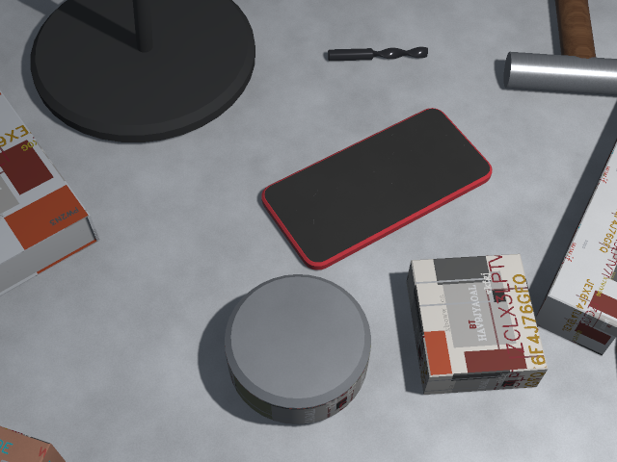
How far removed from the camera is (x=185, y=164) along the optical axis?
1.922 ft

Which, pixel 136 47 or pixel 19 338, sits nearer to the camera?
pixel 19 338

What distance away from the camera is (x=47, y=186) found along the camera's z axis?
53.7 centimetres

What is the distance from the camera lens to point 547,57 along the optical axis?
60.8 cm

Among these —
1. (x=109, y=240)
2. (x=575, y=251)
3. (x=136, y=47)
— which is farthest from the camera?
(x=136, y=47)

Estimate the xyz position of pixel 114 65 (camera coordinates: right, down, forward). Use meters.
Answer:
(-0.143, -0.122, 0.611)

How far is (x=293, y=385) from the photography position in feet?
1.510

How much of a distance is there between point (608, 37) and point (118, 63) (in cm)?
38.4

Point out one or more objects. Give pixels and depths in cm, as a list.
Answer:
- can (298, 348): 47.2 cm
- box (474, 324): 48.8 cm
- phone (374, 188): 56.6 cm
- hammer (577, 62): 60.6 cm

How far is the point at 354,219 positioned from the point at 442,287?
3.26 inches

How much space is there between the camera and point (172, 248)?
548mm

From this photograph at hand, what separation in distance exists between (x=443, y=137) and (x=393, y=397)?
198 mm

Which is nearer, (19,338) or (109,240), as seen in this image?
(19,338)

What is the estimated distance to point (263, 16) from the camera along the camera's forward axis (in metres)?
0.666

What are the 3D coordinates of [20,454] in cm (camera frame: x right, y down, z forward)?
(-15.2, 11.8, 44.0)

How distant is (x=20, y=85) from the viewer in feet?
2.049

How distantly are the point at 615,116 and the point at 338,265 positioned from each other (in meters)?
0.245

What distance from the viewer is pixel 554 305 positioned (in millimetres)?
492
